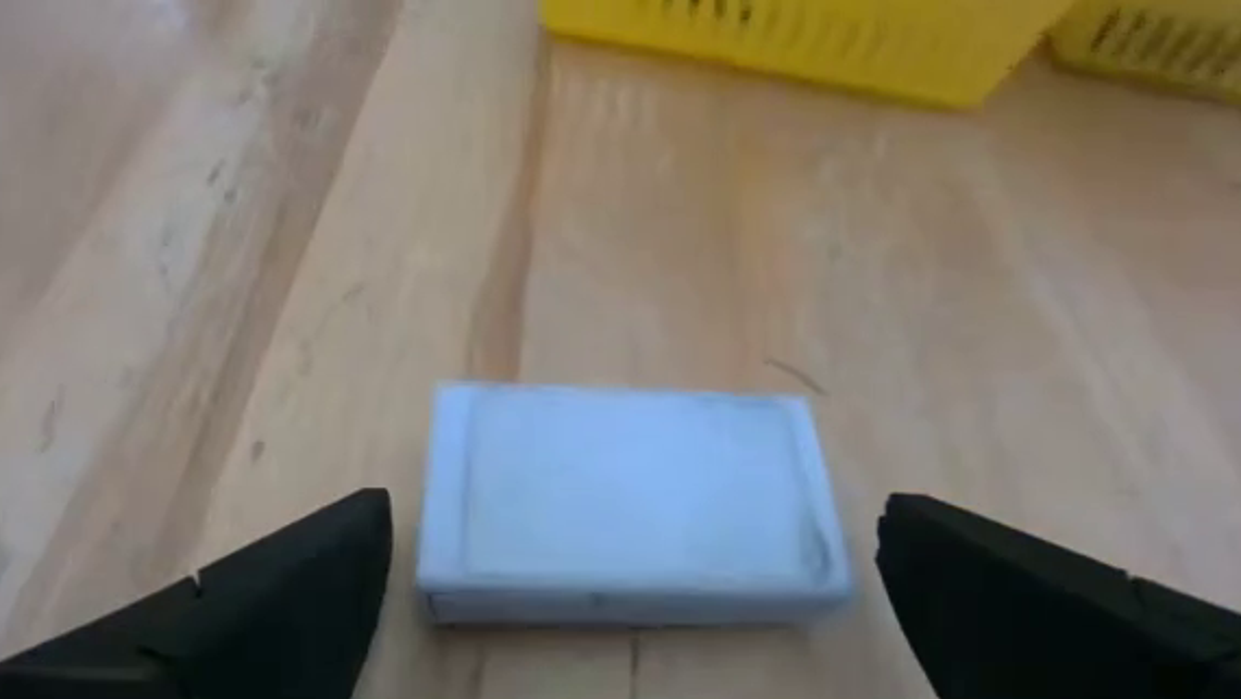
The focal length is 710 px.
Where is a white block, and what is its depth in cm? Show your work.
Pixel: (630, 508)
Edge pixels: (426, 502), (833, 507)
Apparent size = sqrt((833 - 426)^2 + (507 - 502)^2) = 407 px
True size: about 6.0 cm
Depth = focal length * true size / apparent size = 710 * 6.0 / 407 = 10.5 cm
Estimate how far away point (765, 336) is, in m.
0.144
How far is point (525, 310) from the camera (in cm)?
14.3
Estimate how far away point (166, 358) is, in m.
0.129
